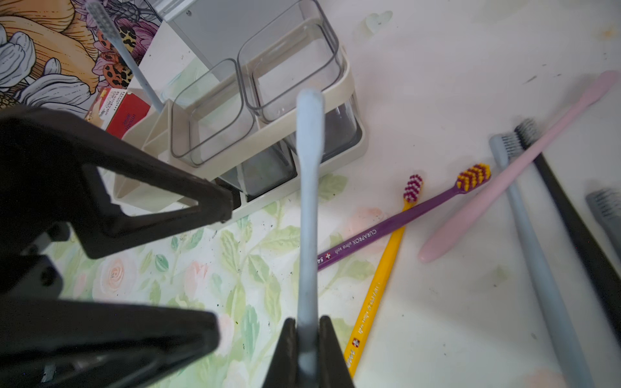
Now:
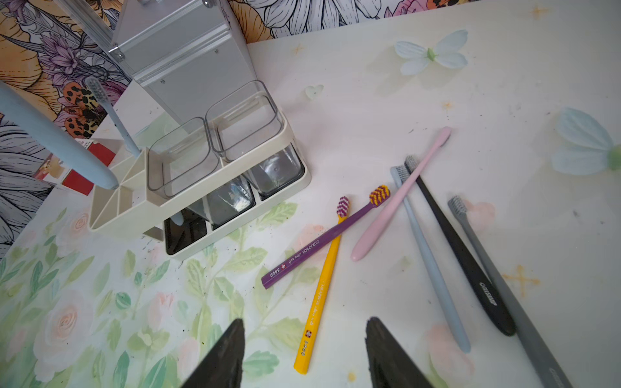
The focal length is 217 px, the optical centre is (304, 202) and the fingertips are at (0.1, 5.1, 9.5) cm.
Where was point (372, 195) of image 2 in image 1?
[462, 177]
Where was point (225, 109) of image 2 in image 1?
[263, 47]
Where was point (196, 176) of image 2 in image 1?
[227, 140]
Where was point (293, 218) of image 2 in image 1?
[341, 195]
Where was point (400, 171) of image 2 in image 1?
[508, 142]
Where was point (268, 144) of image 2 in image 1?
[320, 99]
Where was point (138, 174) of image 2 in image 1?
[161, 135]
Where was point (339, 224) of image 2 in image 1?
[405, 211]
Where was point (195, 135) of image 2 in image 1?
[225, 84]
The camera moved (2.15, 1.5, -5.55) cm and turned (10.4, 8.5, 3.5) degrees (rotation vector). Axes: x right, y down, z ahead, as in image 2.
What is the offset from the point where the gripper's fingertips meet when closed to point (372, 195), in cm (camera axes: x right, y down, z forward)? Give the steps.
In image 1: (462, 177)
Lens distortion: small
Without the rotation = (462, 177) rotated by (-10.4, -8.5, -3.5) degrees = (416, 209)
Shift in x = 416 - 372 = 44 px
Pixels from centre = 416 - 304 = 112 px
Depth = (focal length × move right - pixels from centre × move ahead) / shift = (217 × 2.15 - 112 × (-5.55)) / 44 = (466.55 - (-621.6)) / 44 = 1088.15 / 44 = 24.7 cm
Right of the camera = (x - centre x) × depth / focal length = (372 - 304) × 24.7 / 217 = 7.7 cm
Down from the camera = (y - centre y) × depth / focal length = (195 - 202) × 24.7 / 217 = -0.8 cm
Offset = (right, down, depth) - fingertips = (7.7, -0.8, 24.7) - (0.1, 5.1, 9.5) = (7.6, -5.9, 15.2) cm
Is that point where the fingertips would close? no
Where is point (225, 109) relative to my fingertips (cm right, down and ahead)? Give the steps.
In image 1: (263, 47)
Lens distortion: small
Without the rotation = (263, 47) rotated by (-10.4, -8.5, -3.5) degrees = (227, 99)
Shift in y = 99 - 109 = -10 px
Pixels from centre = 99 - 202 = -103 px
Depth = (focal length × move down - pixels from centre × move ahead) / shift = (217 × 1.5 - (-103) × (-5.55)) / (-10) = (325.5 - 571.65) / (-10) = -246.15 / (-10) = 24.6 cm
Right of the camera ≈ -9.0 cm
Down from the camera ≈ -9.8 cm
Offset = (right, down, depth) - fingertips = (-9.0, -9.8, 24.6) - (0.1, 5.1, 9.5) = (-9.1, -14.9, 15.1) cm
Is that point where the fingertips would close? no
